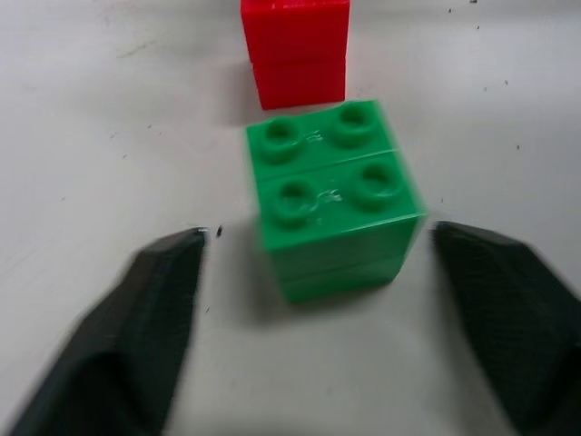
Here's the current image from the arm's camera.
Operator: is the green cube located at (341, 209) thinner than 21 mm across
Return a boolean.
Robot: false
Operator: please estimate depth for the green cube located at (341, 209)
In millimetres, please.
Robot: It's 75 mm away.
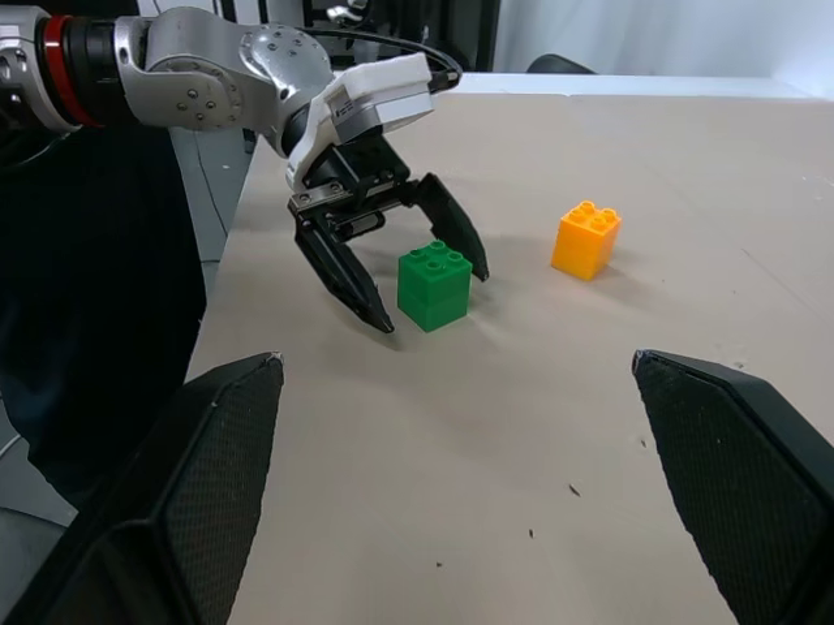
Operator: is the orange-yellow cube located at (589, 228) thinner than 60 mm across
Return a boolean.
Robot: true
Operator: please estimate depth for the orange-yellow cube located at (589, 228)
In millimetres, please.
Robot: It's 319 mm away.
